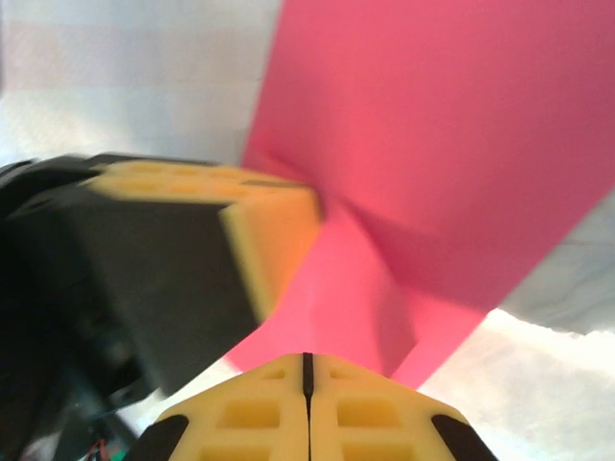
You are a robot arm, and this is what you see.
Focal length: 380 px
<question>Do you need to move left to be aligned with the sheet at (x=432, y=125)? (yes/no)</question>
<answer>No.</answer>
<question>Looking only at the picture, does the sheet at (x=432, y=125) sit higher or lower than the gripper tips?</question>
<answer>Higher.</answer>
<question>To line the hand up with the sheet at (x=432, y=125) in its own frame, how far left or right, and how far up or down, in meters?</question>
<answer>Right 0.031 meters / up 0.055 meters.</answer>
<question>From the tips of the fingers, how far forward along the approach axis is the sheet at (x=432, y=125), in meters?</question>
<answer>0.029 meters.</answer>
